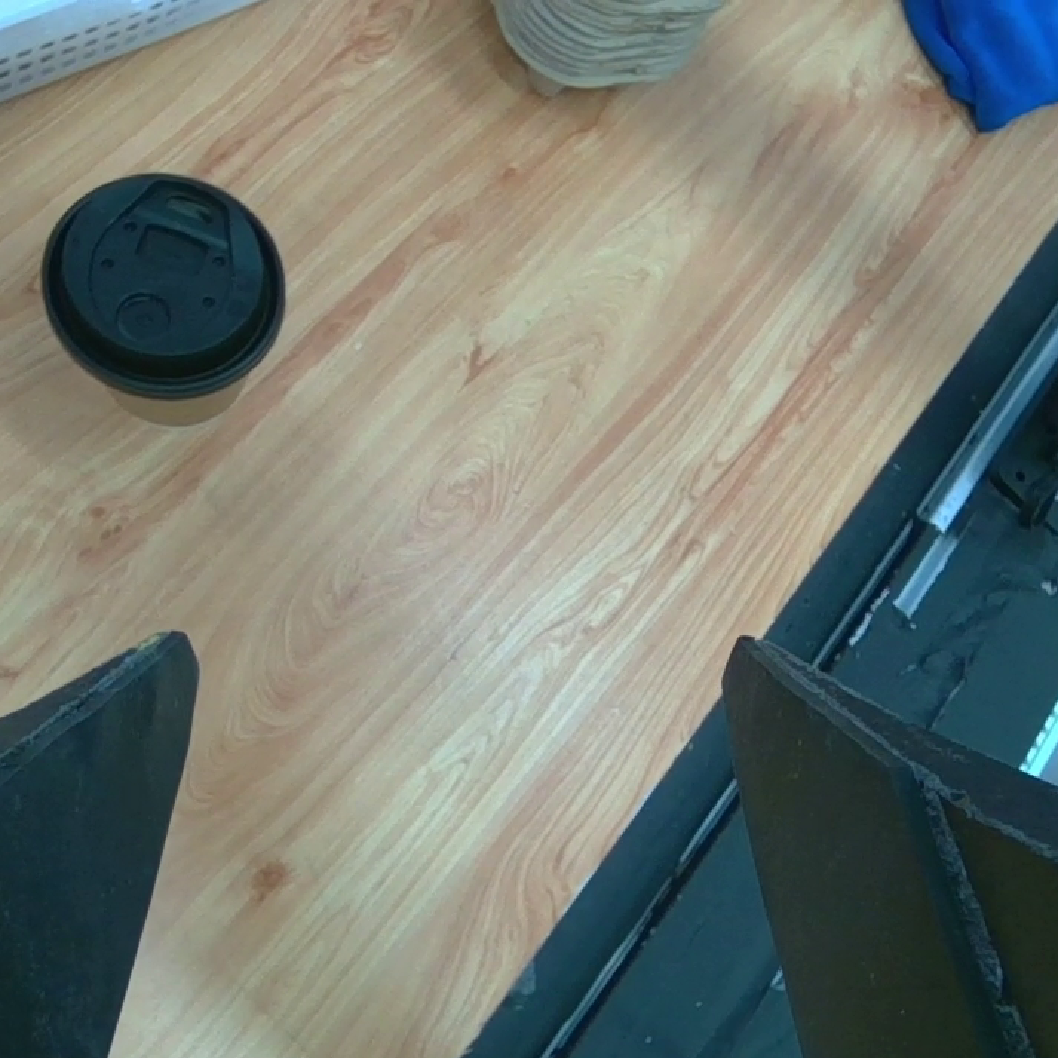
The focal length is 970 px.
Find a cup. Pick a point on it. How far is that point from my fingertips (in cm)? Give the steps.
Where the fingertips would meet: pixel (459, 666), depth ≈ 14.9 cm
Cup: pixel (163, 276), depth ≈ 35.2 cm
Forward = object depth − fingertip depth = 35.2 − 14.9 = 20.3 cm
Right of the fingertips ≈ -10.9 cm
Down from the fingertips ≈ -11.7 cm
Total distance = √(forward² + right² + down²) = √(20.3² + (-10.9)² + (-11.7)²) = 25.8 cm
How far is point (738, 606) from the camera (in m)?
0.496
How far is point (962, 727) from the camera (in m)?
0.508
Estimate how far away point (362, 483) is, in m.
0.461
